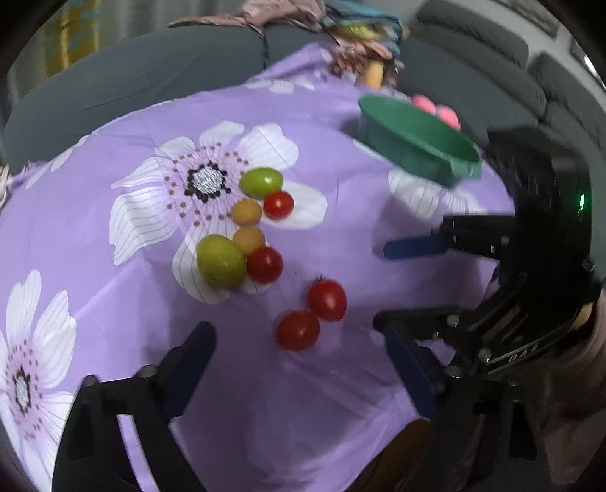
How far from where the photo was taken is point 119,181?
19.4 centimetres

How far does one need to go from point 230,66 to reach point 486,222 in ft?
2.166

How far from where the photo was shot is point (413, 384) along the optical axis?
74 mm

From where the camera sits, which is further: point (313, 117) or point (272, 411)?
point (313, 117)

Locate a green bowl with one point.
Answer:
[416, 139]

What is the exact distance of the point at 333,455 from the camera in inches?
3.71

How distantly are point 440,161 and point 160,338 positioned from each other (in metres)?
0.315

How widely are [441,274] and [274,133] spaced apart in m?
0.250

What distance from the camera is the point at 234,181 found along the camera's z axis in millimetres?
233

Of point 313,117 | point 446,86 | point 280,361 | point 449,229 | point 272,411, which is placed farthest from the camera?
point 446,86

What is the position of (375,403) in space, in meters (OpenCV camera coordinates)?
(0.043, 0.083, 0.112)

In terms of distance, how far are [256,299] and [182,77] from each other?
0.582 meters

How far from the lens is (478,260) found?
0.206 metres

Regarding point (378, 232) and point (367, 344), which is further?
point (378, 232)

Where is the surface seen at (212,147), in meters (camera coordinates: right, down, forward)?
(-0.102, -0.128, 0.230)

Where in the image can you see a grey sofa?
(151,76)

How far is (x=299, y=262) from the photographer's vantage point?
19.7cm

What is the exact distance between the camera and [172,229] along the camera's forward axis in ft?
0.610

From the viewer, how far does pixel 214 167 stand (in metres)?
0.226
